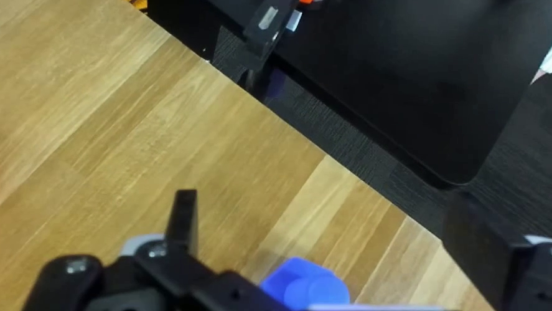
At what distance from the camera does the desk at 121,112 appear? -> 29.5 cm.
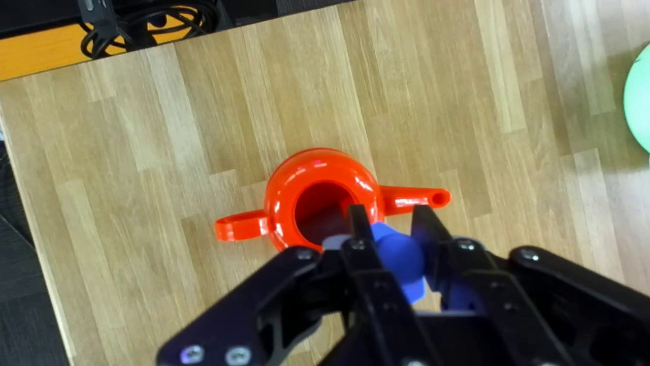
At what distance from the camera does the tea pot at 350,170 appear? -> 30.4 cm.
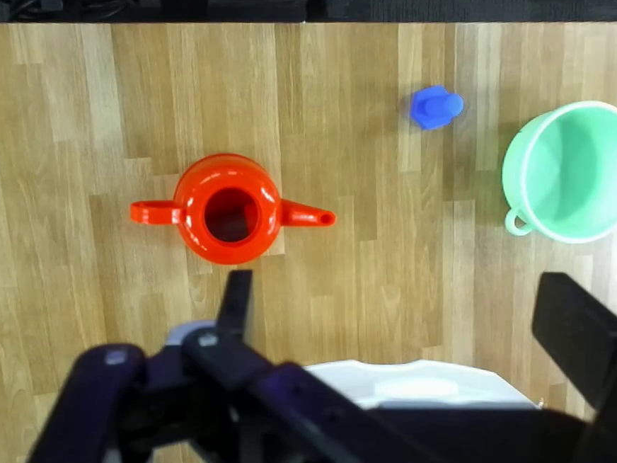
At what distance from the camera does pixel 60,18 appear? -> 52.4 cm.
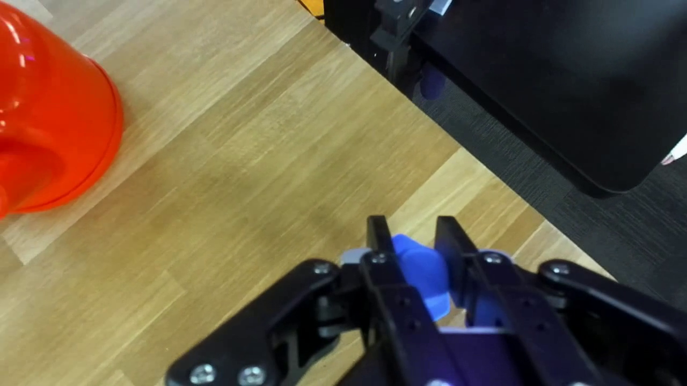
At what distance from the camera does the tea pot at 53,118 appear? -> 20.5 cm.
